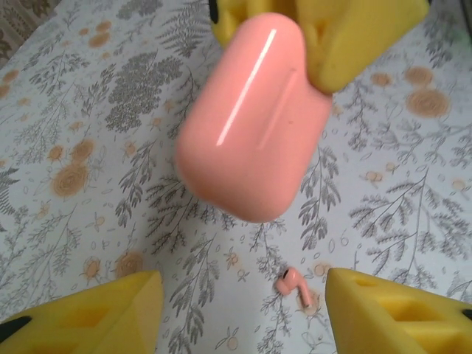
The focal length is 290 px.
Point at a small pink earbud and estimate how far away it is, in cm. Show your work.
Pixel: (292, 279)
Edge pixels: (282, 275), (312, 305)
Apparent size = sqrt((312 - 282)**2 + (305 - 275)**2) = 42 px
Actual size ~ 3.1 cm
Depth = focal length * actual size / apparent size = 290 * 3.1 / 42 = 21.4 cm
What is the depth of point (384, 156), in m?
0.271
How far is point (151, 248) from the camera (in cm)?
26.8
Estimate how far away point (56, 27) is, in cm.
53.8
